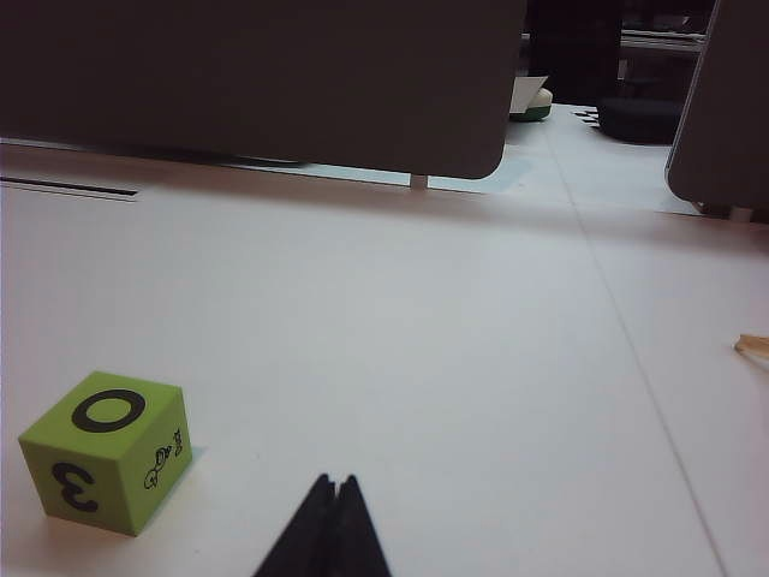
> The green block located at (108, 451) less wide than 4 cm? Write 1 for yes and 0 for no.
0
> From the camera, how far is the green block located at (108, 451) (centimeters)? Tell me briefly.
It's about 24.0 cm away.
